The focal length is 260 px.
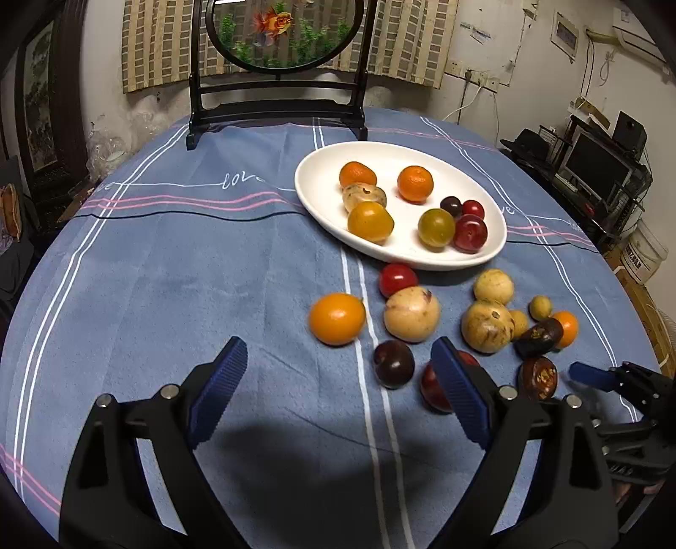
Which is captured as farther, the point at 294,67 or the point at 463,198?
the point at 294,67

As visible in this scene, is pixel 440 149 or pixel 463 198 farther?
pixel 440 149

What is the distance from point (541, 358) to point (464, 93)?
4.417ft

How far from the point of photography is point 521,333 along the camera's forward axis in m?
0.179

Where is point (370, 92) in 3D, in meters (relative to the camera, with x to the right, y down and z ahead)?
(0.150, -0.800, 0.987)

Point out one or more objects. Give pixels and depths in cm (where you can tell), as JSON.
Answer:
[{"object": "dark plum", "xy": [393, 364], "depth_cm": 14.7}, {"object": "framed fish screen", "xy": [287, 38]}, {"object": "white plate", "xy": [321, 202]}, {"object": "blue cloth", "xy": [169, 261], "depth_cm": 20.5}]

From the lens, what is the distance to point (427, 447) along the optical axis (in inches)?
5.04

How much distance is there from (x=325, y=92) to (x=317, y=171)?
93.9 cm

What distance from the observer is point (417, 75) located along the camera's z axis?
0.843m

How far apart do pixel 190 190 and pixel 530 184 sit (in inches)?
25.67

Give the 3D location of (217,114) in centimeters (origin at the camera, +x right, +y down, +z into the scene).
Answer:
(-25.0, -31.9, 42.8)

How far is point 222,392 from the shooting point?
0.083 meters

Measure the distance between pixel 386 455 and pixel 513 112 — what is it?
1.653m

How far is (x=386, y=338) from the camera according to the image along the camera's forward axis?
0.600 ft

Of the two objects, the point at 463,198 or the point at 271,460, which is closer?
the point at 271,460

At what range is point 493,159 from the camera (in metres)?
0.488

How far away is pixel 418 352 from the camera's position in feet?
0.584

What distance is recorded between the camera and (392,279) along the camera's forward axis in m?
0.197
